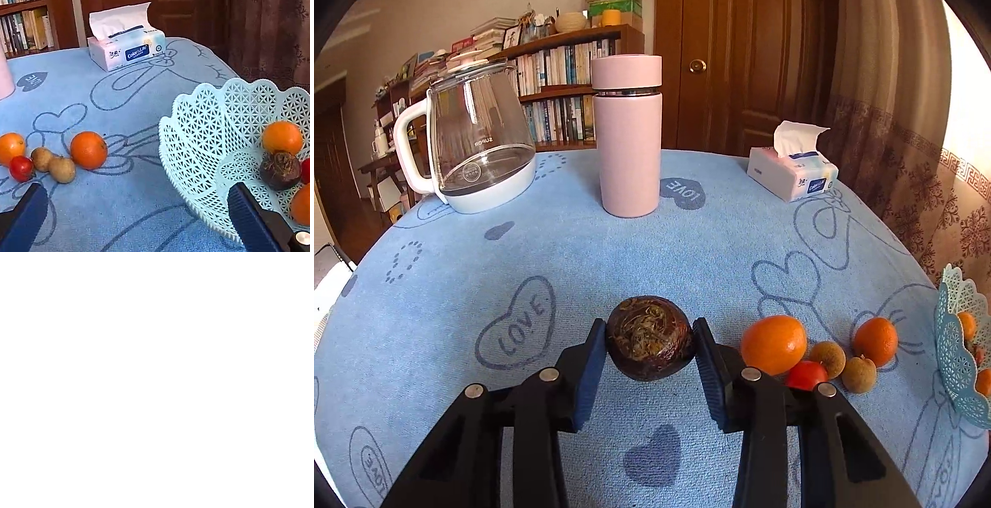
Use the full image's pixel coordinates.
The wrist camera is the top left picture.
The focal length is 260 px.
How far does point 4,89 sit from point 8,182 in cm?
21.9

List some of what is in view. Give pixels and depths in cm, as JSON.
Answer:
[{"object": "dark fruit", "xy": [281, 170], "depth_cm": 20.6}, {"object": "pale blue lattice basket", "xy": [222, 128], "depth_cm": 27.1}]

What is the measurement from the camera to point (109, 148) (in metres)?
0.28

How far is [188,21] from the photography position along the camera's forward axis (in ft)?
4.07

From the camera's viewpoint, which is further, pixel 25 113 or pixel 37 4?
pixel 37 4

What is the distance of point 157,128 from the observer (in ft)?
0.99

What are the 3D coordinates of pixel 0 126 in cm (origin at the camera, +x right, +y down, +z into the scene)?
(-21.9, 0.3, 31.9)

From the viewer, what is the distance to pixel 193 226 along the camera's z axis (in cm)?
19.6

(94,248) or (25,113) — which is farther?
(25,113)

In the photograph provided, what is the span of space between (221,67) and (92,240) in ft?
1.17

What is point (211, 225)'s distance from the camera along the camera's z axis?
13.7cm

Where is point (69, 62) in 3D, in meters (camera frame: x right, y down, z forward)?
(-0.171, -0.129, 0.488)

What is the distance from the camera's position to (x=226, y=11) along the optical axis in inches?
46.65

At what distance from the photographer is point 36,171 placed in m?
0.25

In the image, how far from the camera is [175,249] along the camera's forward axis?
179 mm

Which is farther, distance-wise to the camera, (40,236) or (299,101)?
(299,101)

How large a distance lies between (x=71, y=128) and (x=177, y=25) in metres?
1.11

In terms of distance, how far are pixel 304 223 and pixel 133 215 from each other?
144 millimetres
